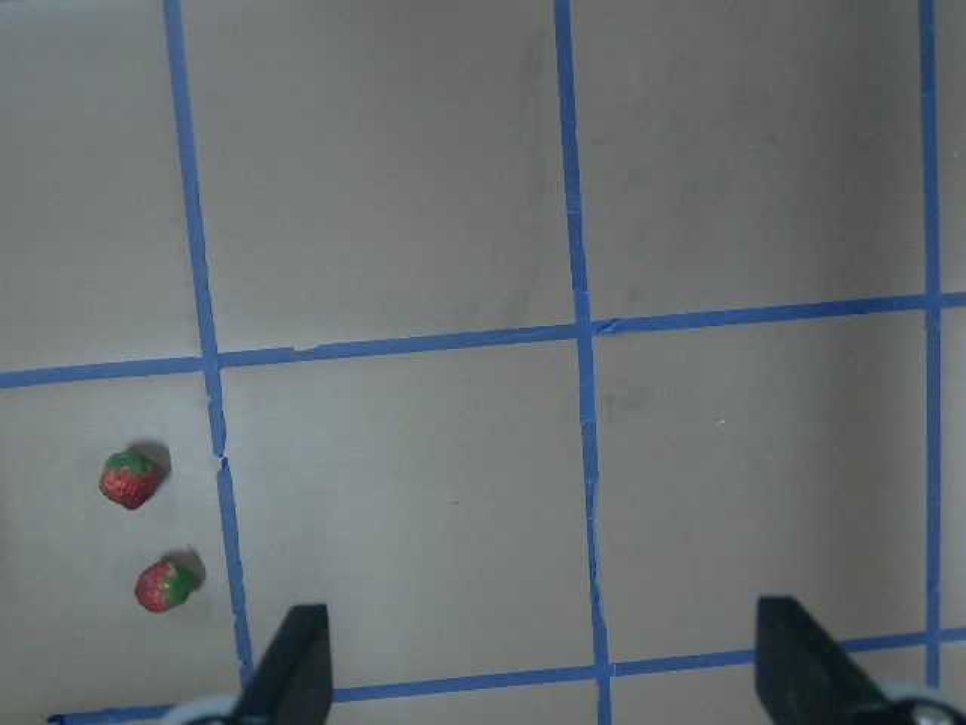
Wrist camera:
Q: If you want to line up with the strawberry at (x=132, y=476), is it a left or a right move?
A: Left!
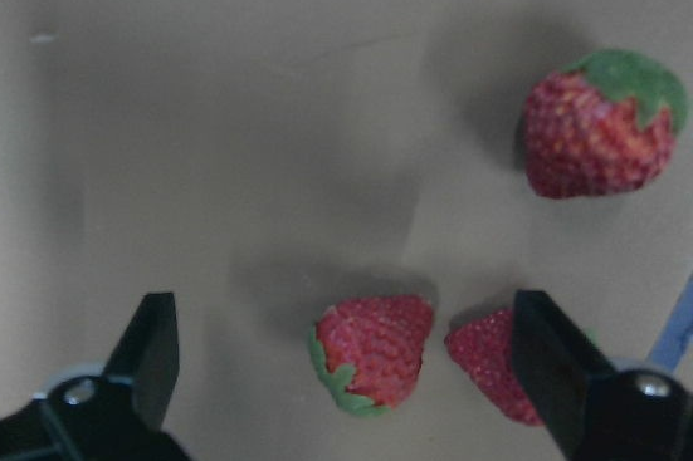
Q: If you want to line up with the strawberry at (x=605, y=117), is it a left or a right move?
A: Right!
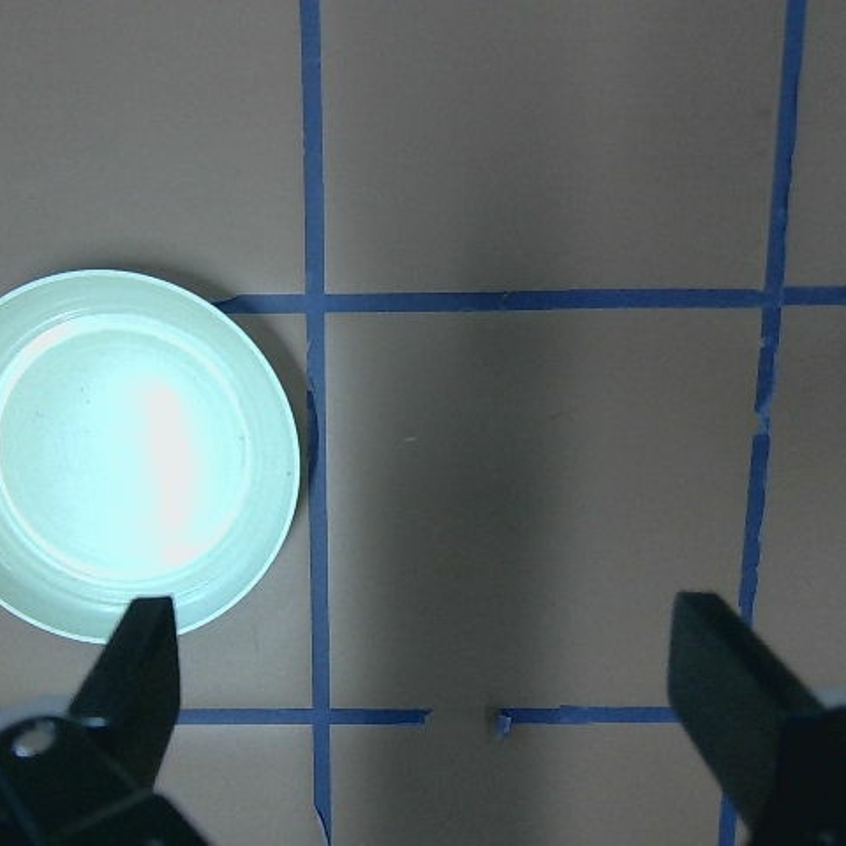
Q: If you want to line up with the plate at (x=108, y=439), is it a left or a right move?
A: Left!
